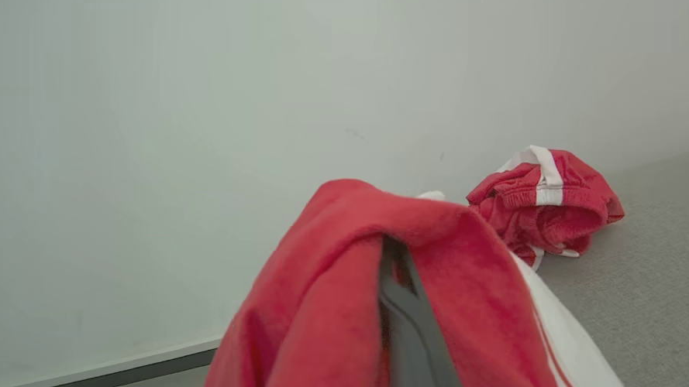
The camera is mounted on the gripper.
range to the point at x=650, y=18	61 centimeters.
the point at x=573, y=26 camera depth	62 centimeters.
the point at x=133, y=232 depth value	71 centimeters.
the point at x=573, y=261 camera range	33 centimeters.
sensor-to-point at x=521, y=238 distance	33 centimeters.
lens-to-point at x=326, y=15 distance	59 centimeters.
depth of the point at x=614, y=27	62 centimeters.
